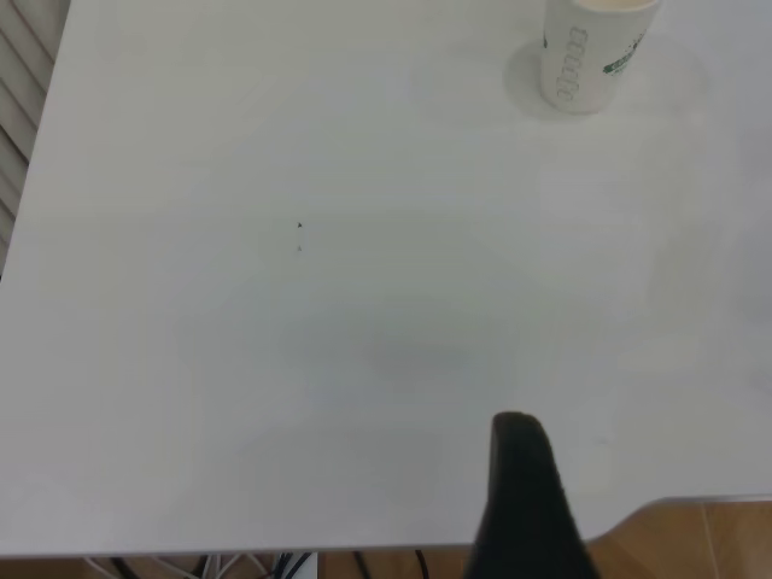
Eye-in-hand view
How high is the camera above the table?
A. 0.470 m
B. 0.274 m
A.
